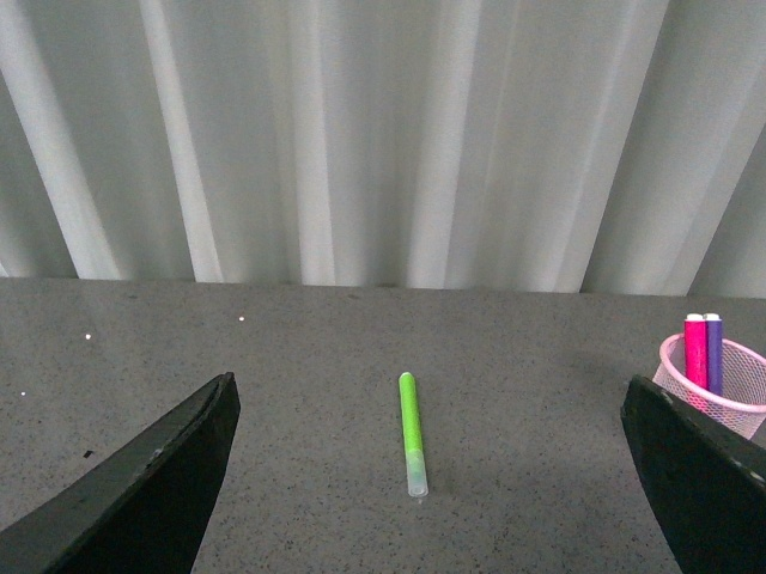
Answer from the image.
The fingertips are 10.4 inches off the work surface.
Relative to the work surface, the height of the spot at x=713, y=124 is 9.4 inches.
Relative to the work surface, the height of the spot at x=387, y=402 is 0.0 inches.
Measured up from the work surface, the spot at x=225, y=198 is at 4.8 inches.
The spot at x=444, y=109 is 9.5 inches above the work surface.
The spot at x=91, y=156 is 6.7 inches above the work surface.
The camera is 13.2 inches above the work surface.
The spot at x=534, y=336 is 0.0 inches above the work surface.
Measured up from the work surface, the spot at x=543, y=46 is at 12.0 inches.
